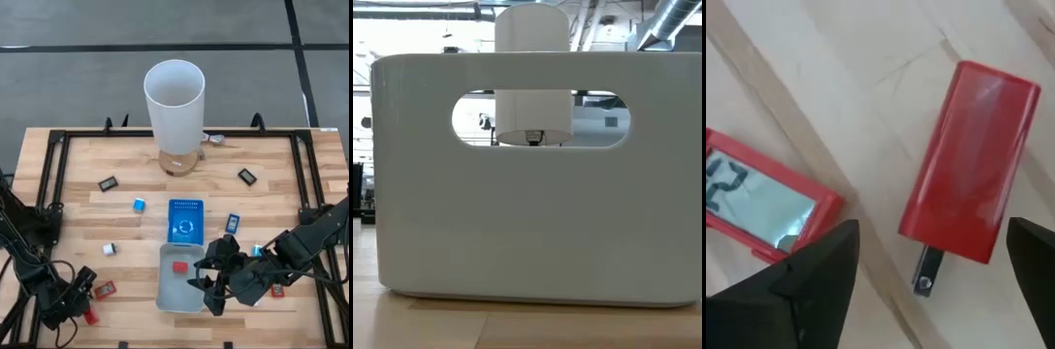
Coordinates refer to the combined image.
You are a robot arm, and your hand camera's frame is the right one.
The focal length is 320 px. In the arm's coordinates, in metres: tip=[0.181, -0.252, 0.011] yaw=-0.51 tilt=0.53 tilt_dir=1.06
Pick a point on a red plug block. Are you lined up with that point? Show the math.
Red plug block: at (970, 159)
Where the gripper would land: (938, 232)
Gap right in the image ≈ 0.007 m
Gap up in the image ≈ 0.019 m
Image right, in the arm's axes = (cos(yaw), sin(yaw)) = (cos(-0.51), sin(-0.51)) = (0.873, -0.488)
Image up, in the arm's axes = (-sin(yaw), cos(yaw)) = (0.488, 0.873)
Move = gap right * image right + gap up * image up = 0.007 * (0.873, -0.488) + 0.019 * (0.488, 0.873) = (0.015, 0.013) m
Goal = tip + move = (0.181, -0.252) + (0.015, 0.013) = (0.196, -0.239) m
Length of the move = sqrt(0.015^2 + 0.013^2) = 0.01985 m
Lined up (within 0.02 m)? 0.01985 < 0.02, so yes
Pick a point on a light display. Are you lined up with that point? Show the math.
Light display: at (742, 194)
Where the gripper would land: (938, 232)
Gap right in the image ≈ -0.074 m
Gap up in the image ≈ 0.015 m
Image right, in the arm's axes = (cos(yaw), sin(yaw)) = (cos(-0.51), sin(-0.51)) = (0.873, -0.488)
Image up, in the arm's axes = (-sin(yaw), cos(yaw)) = (0.488, 0.873)
Move = gap right * image right + gap up * image up = -0.074 * (0.873, -0.488) + 0.015 * (0.488, 0.873) = (-0.057, 0.049) m
Goal = tip + move = (0.181, -0.252) + (-0.057, 0.049) = (0.124, -0.203) m
Length of the move = sqrt((-0.057)^2 + 0.049^2) = 0.075 m
Lined up (within 0.02 m)? 0.075 >= 0.02, so no
